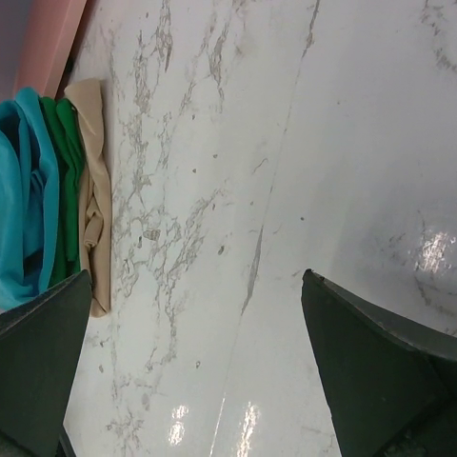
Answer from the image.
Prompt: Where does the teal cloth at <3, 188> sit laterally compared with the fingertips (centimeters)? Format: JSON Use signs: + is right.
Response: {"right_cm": -19.0}

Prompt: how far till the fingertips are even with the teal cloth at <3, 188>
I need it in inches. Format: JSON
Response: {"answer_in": 7.3}

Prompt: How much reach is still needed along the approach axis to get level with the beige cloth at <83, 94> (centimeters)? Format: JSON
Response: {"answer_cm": 25.0}

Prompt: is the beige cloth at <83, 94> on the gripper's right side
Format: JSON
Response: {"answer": false}

